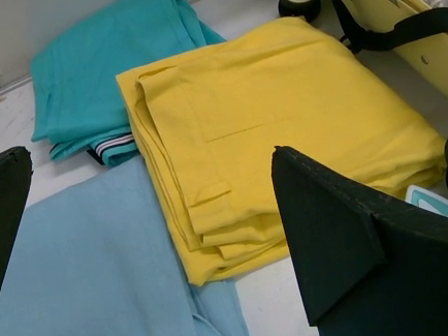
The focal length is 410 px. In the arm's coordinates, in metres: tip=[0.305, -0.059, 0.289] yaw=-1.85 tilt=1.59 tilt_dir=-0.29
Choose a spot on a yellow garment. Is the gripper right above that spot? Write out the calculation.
Yellow garment: pixel (211, 110)
Where the gripper would land: (265, 323)
Error right in the picture ~ -0.016 m
Error up in the picture ~ 0.192 m
Picture right, in the arm's axes = (cos(yaw), sin(yaw)) = (cos(-1.85), sin(-1.85)) = (-0.276, -0.961)
Picture up, in the arm's axes = (-sin(yaw), cos(yaw)) = (0.961, -0.276)
Move = error right * picture right + error up * picture up = -0.016 * (-0.276, -0.961) + 0.192 * (0.961, -0.276) = (0.189, -0.038) m
Target = tip + move = (0.305, -0.059) + (0.189, -0.038) = (0.494, -0.097) m
Distance to move = sqrt(0.189**2 + (-0.038)**2) = 0.193 m
Lined up (within 0.02 m)? 0.193 >= 0.02, so no
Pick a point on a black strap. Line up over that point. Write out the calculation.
Black strap: pixel (438, 21)
Where the gripper would land: (265, 323)
Error right in the picture ~ 0.190 m
Error up in the picture ~ 0.180 m
Picture right, in the arm's axes = (cos(yaw), sin(yaw)) = (cos(-1.85), sin(-1.85)) = (-0.276, -0.961)
Picture up, in the arm's axes = (-sin(yaw), cos(yaw)) = (0.961, -0.276)
Move = error right * picture right + error up * picture up = 0.190 * (-0.276, -0.961) + 0.180 * (0.961, -0.276) = (0.121, -0.232) m
Target = tip + move = (0.305, -0.059) + (0.121, -0.232) = (0.426, -0.291) m
Distance to move = sqrt(0.121**2 + (-0.232)**2) = 0.262 m
Lined up to begin with (within 0.02 m)? 0.262 >= 0.02, so no
